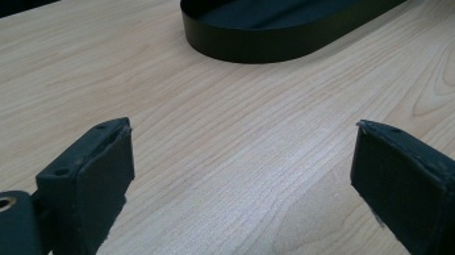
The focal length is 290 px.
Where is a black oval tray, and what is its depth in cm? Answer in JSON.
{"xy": [266, 13], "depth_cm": 31.3}
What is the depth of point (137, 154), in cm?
17.9
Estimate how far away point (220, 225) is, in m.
0.138
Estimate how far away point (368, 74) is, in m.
0.215
